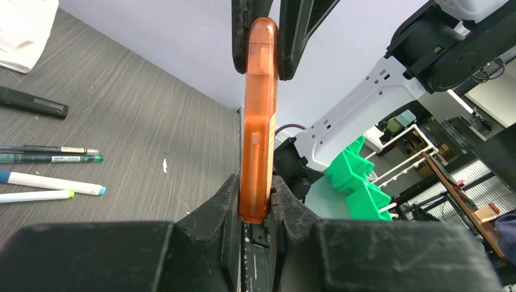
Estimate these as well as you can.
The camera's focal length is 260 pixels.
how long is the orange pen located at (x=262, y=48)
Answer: Approximately 8.4 centimetres.
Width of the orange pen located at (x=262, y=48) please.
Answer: Approximately 1.3 centimetres.
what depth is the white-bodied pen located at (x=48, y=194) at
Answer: Approximately 28.8 centimetres.
